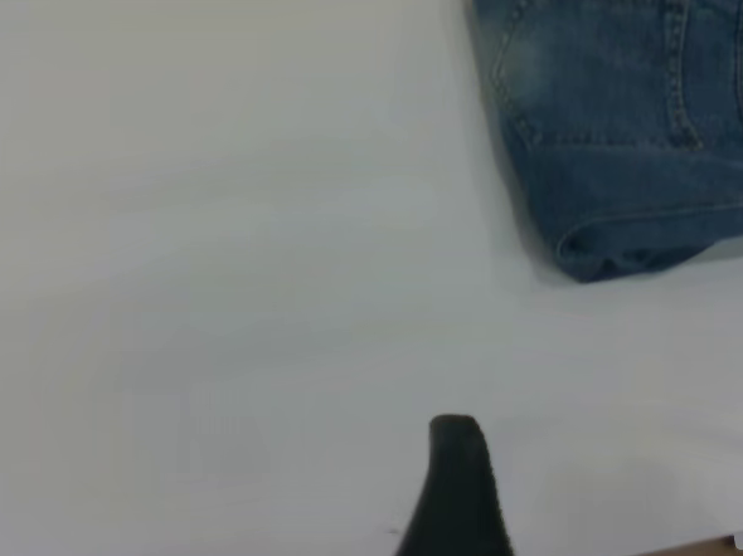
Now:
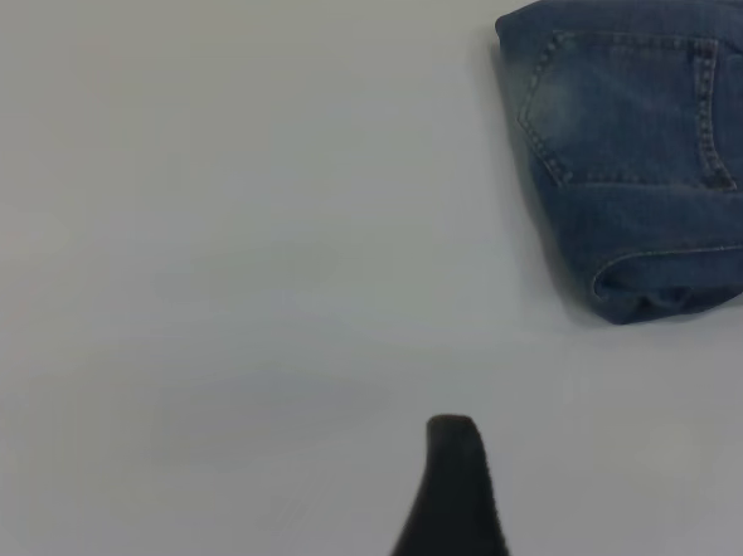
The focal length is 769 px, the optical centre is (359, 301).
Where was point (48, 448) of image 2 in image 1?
[37, 416]
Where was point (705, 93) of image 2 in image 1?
[675, 49]
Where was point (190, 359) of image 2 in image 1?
[171, 327]
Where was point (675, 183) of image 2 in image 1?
[642, 143]
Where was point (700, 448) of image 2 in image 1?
[658, 403]
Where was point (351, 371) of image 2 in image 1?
[327, 336]
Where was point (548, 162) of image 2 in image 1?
[518, 124]
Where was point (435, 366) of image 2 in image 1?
[407, 330]
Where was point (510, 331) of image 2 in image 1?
[480, 293]
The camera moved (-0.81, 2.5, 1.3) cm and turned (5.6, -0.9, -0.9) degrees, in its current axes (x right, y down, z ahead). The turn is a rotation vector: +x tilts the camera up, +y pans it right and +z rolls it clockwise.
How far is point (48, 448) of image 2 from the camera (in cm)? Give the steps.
Match in image 1: (37, 416)
Lens distortion: small
Corrected for the turn = (37, 416) rotated by (-5.6, 0.9, 0.9) degrees = (43, 488)
Shift in y = 488 - 448 = 40 px
Pixels from centre = 488 - 301 = 187 px
Depth = (focal length * move down - pixels from centre * move ahead) / shift = (769 * 2.5 - 187 * 1.3) / 40 = (1922.5 - 243.1) / 40 = 1679.4 / 40 = 42.0 cm
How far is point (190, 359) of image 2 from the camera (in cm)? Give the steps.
Match in image 1: (171, 327)
Lens distortion: small
Corrected for the turn = (171, 327) rotated by (-5.6, 0.9, 0.9) degrees = (181, 400)
Shift in y = 400 - 359 = 41 px
Pixels from centre = 400 - 301 = 99 px
Depth = (focal length * move down - pixels from centre * move ahead) / shift = (769 * 2.5 - 99 * 1.3) / 41 = (1922.5 - 128.7) / 41 = 1793.8 / 41 = 43.8 cm
